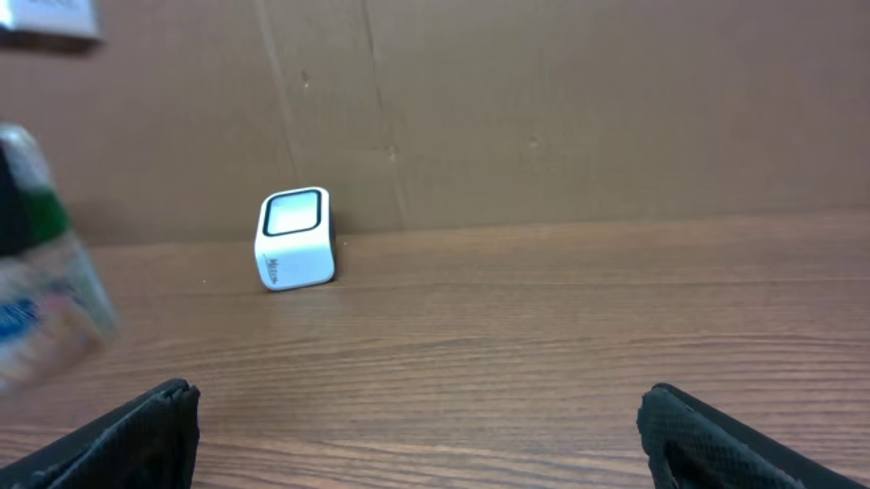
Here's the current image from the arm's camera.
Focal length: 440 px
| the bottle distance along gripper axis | 3.9 inches |
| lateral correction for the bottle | left |
